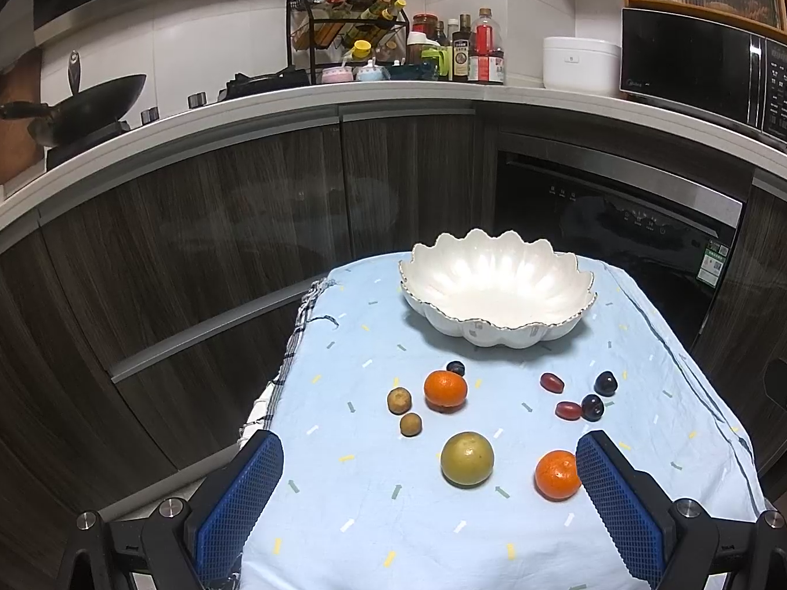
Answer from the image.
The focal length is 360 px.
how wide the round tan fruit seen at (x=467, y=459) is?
4.6 cm.

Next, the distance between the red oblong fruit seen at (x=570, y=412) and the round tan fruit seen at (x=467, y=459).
14.1 cm.

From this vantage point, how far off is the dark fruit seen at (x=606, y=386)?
37.8 cm.

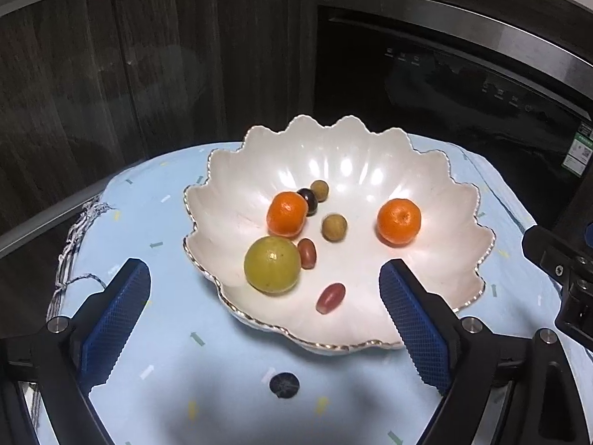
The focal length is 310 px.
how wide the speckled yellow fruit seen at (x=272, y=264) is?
4.6 cm.

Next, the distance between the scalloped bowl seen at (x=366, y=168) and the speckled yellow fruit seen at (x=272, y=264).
18.6 cm.

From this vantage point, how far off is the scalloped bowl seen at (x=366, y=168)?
35.4 cm.

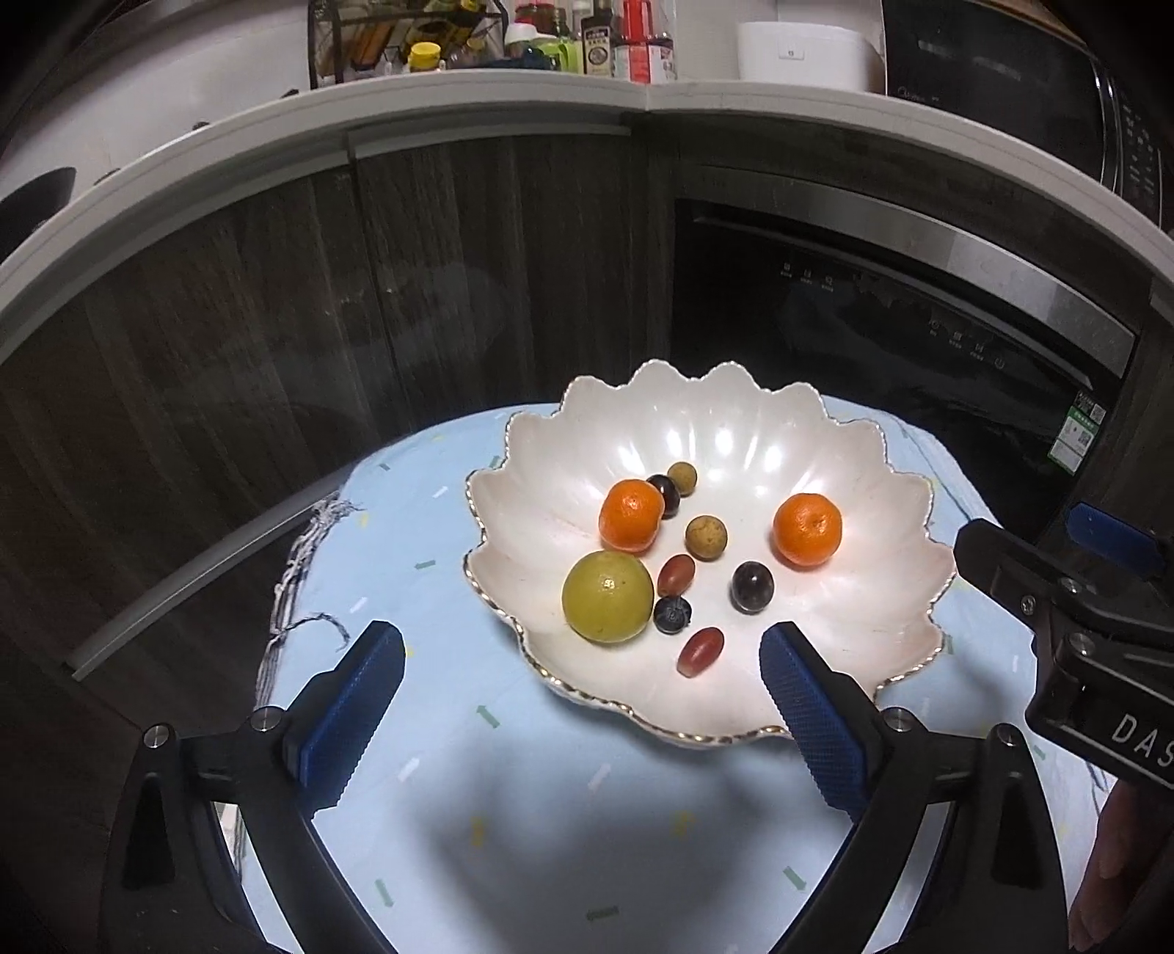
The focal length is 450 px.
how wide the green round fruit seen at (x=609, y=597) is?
4.6 cm.

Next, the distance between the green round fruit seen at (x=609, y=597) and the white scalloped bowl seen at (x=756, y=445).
18.5 cm.

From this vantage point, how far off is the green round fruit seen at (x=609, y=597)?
21.5 cm.

